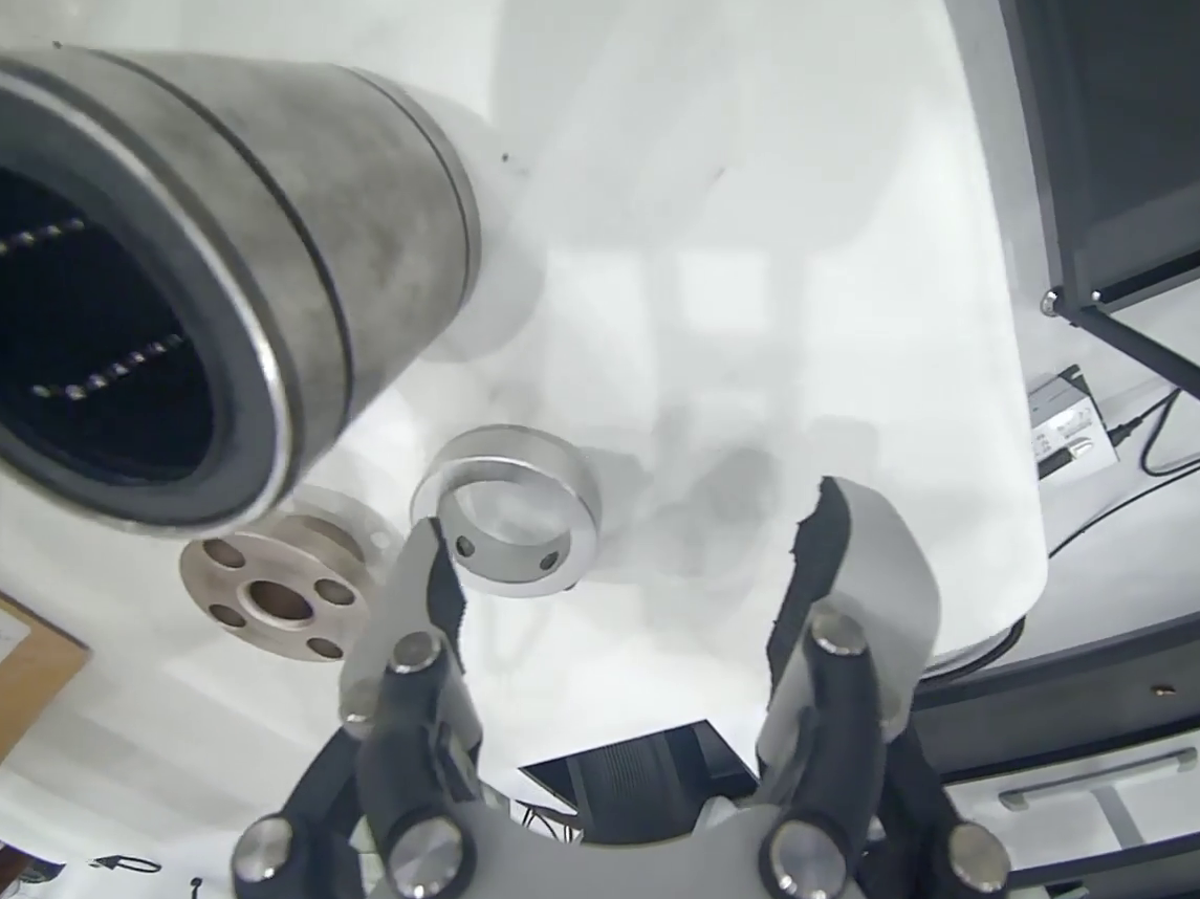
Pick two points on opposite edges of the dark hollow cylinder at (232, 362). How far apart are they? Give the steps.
True span: about 5.5 cm
Endpoints: (232, 59), (232, 527)
Span in pixels = 527 - 59 = 468 px
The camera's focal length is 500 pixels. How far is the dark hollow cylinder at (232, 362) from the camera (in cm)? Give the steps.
Distance from the camera = focal length * true span / span in pixels = 500 * 5.5 / 468 = 5.9 cm
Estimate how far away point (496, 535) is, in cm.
15.0
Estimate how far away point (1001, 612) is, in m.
0.157
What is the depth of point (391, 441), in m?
0.132
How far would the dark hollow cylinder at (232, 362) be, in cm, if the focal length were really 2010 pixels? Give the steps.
Distance from the camera = focal length * true span / span in pixels = 2010 * 5.5 / 468 = 23.6 cm
